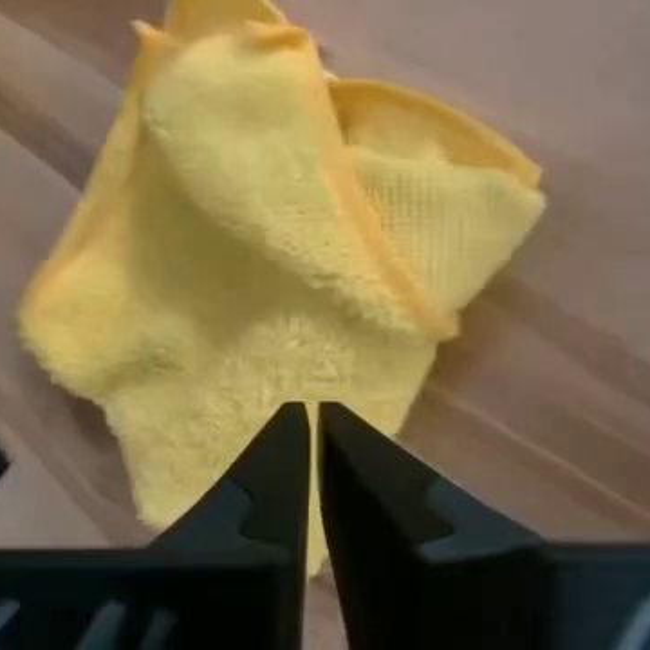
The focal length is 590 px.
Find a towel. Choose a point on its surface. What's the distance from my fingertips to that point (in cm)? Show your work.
Where the fingertips would meet: at (317, 426), depth ≈ 10.9 cm
Towel: at (309, 208), depth ≈ 15.1 cm
Forward = object depth − fingertip depth = 15.1 − 10.9 = 4.2 cm
Right of the fingertips ≈ 0.2 cm
Down from the fingertips ≈ -4.9 cm
Distance = √(forward² + right² + down²) = √(4.2² + 0.2² + (-4.9)²) = 6.5 cm
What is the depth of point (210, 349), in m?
0.178
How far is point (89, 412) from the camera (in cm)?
22.0
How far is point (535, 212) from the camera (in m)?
0.142
